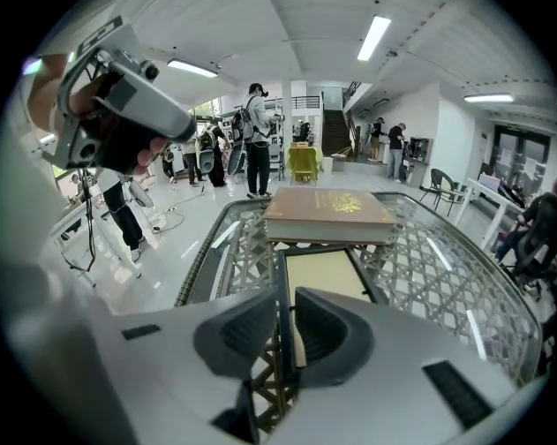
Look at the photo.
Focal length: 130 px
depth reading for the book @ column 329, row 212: 0.20 m
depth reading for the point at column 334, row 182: 2.63 m
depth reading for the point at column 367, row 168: 3.25 m
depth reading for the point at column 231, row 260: 0.21 m
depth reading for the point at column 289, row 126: 3.24 m
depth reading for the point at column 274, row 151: 2.86 m
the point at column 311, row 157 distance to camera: 2.19 m
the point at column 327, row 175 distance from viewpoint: 3.12 m
